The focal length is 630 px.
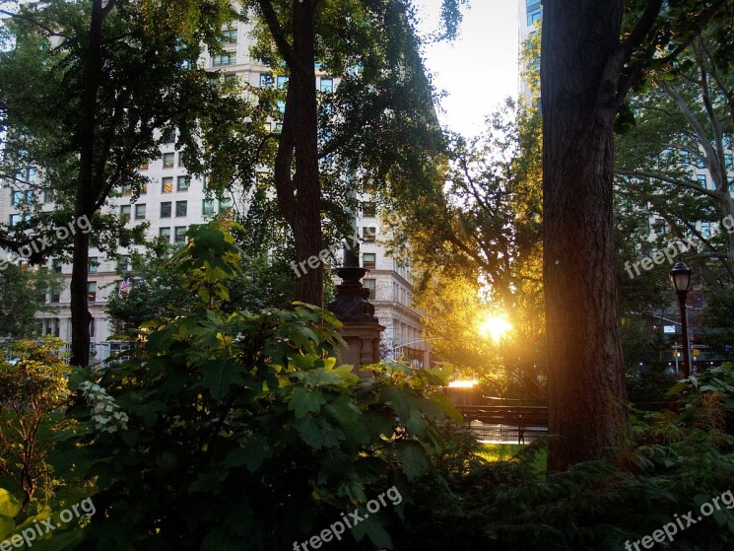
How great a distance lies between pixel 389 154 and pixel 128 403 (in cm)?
1396

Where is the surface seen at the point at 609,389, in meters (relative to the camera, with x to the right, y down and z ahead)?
(1.85, 0.87, 4.81)

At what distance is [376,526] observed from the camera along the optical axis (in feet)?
9.21

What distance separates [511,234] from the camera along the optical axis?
2451cm

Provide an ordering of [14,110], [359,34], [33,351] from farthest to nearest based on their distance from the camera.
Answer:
[14,110] → [359,34] → [33,351]

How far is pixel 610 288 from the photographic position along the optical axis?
503 cm

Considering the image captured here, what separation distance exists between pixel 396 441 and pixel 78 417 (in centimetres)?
149

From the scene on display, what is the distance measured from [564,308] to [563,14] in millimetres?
2569

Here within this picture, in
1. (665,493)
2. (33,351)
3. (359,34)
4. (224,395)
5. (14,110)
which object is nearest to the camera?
(224,395)

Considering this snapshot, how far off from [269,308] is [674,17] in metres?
9.54

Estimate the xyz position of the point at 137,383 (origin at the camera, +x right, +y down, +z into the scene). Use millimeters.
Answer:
(-1185, 560, 3274)

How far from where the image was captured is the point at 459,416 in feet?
10.5

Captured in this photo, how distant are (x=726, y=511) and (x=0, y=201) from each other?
2996 inches

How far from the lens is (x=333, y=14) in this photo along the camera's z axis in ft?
53.5

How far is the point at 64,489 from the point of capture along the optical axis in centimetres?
697

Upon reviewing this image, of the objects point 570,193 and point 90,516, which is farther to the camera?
point 570,193

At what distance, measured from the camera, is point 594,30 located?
5.37m

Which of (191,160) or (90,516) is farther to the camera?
(191,160)

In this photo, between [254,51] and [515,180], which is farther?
[515,180]

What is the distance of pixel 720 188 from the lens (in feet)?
84.3

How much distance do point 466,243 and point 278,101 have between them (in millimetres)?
10049

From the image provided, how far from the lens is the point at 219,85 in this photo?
60.9ft

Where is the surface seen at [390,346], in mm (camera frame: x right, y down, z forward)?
(2551, 7639, 68013)
